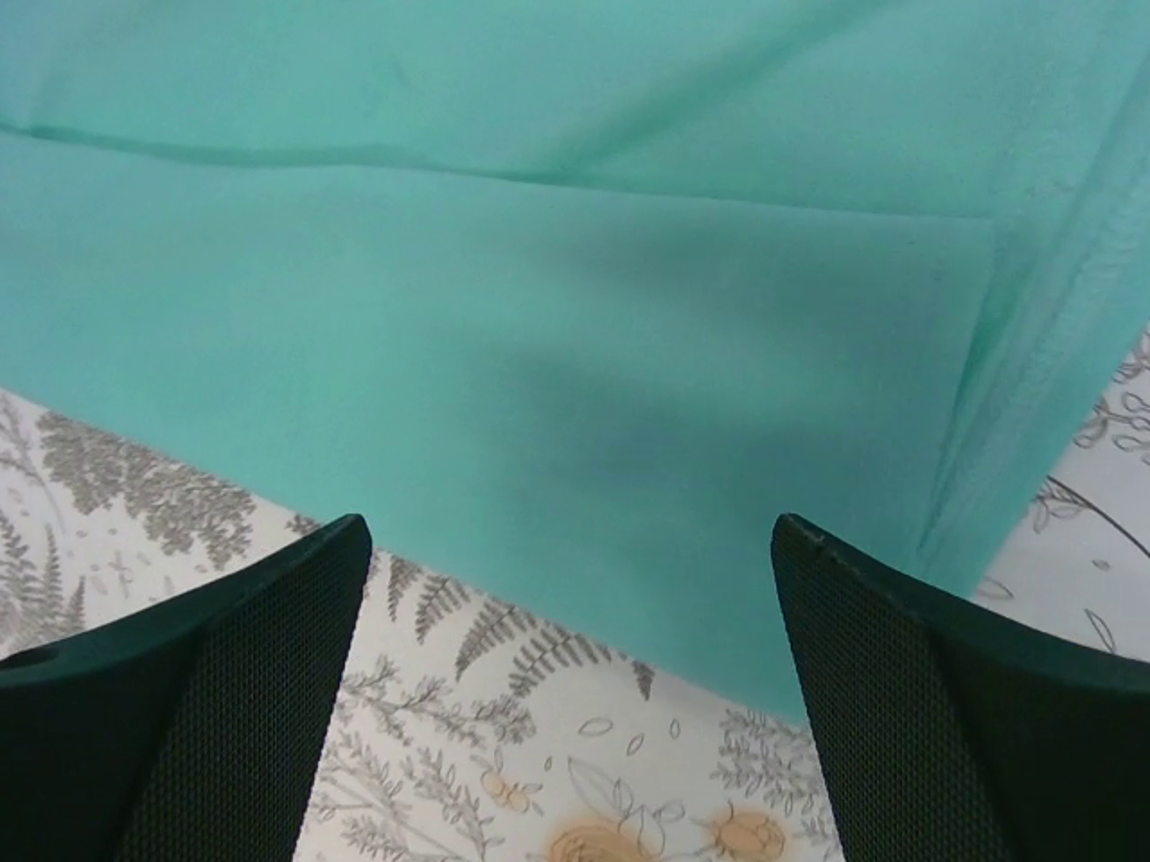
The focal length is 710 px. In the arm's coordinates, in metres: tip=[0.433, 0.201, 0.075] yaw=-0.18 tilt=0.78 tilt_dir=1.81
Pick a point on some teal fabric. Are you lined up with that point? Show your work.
Teal fabric: pixel (565, 288)
Spot straight below the gripper: (645, 475)
Gap right in the image ≈ -0.023 m
Gap up in the image ≈ 0.052 m
Image right, in the arm's axes = (cos(yaw), sin(yaw)) = (cos(-0.18), sin(-0.18)) = (0.984, -0.179)
Image up, in the arm's axes = (-sin(yaw), cos(yaw)) = (0.179, 0.984)
Move = gap right × image right + gap up × image up = -0.023 × (0.984, -0.179) + 0.052 × (0.179, 0.984) = (-0.013, 0.055) m
Goal = tip + move = (0.433, 0.201) + (-0.013, 0.055) = (0.420, 0.256) m
Distance to move = √((-0.013)² + 0.055²) = 0.057 m
Lined up (within 0.02 m)? 0.057 ≥ 0.02, so no
